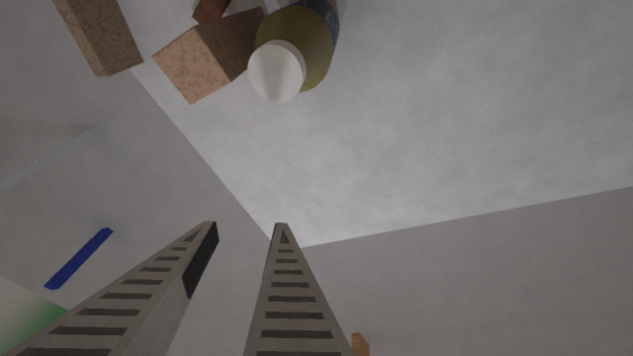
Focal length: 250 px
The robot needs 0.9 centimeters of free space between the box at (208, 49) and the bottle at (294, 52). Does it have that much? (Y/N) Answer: Y
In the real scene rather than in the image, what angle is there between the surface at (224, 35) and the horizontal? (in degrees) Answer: roughly 90°
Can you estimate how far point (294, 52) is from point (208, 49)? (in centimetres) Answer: roughly 6.3 centimeters
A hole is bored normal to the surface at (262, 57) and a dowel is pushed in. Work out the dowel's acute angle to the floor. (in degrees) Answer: roughly 90°
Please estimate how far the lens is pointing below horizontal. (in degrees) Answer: roughly 51°
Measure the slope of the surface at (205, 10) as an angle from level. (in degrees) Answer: roughly 0°
